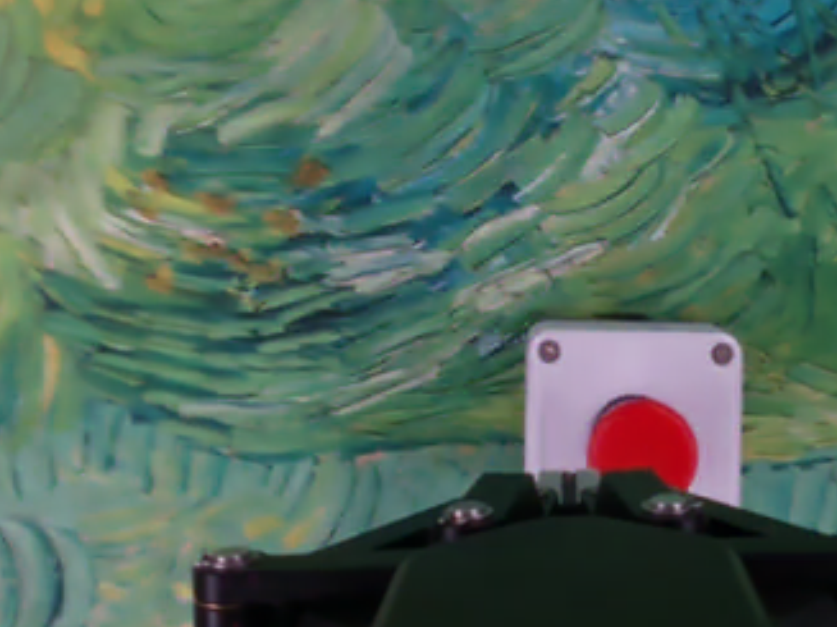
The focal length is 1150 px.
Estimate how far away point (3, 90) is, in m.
0.442
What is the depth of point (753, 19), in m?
0.458
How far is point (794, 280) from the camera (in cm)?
45.8
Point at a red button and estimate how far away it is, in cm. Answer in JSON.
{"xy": [643, 438], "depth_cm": 36.2}
